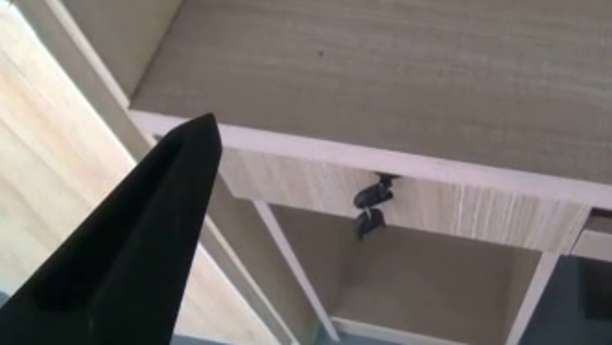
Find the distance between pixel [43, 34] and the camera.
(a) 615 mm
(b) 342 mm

b

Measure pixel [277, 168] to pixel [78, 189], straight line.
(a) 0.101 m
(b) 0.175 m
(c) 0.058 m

b

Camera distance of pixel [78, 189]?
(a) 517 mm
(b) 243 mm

a

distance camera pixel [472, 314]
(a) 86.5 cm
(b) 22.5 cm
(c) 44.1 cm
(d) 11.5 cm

a

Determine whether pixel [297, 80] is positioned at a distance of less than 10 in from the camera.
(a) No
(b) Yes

a

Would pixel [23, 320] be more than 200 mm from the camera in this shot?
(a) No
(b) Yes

a

